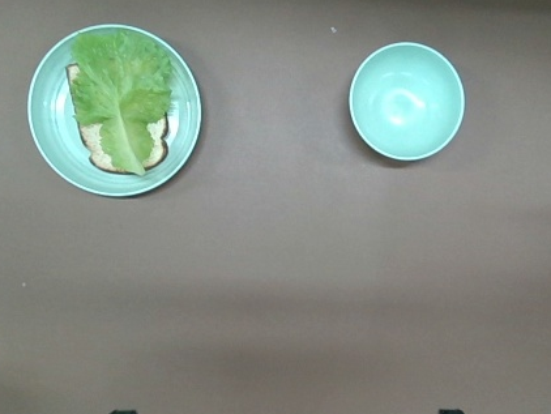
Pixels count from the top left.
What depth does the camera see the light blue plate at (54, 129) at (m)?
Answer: 0.600 metres
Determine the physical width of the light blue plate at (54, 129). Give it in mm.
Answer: 200 millimetres
